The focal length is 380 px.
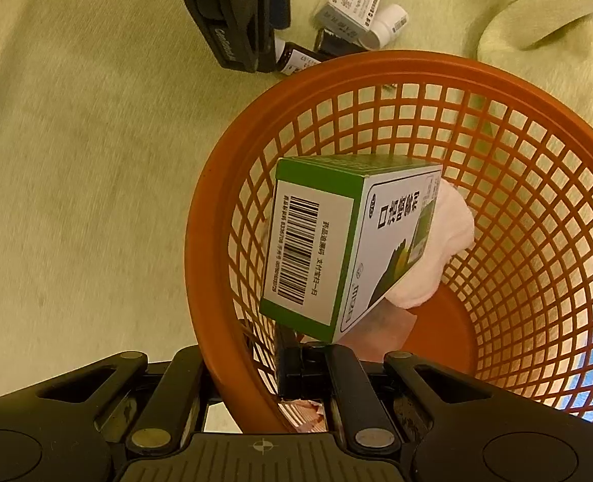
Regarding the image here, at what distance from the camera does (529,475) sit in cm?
4.4

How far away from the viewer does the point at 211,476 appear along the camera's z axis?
0.156 ft

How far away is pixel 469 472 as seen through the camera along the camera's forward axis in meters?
0.05

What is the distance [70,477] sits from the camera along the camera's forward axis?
0.04m

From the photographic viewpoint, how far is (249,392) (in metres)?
0.08

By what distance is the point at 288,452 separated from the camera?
5.4 centimetres

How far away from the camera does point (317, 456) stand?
5.4cm
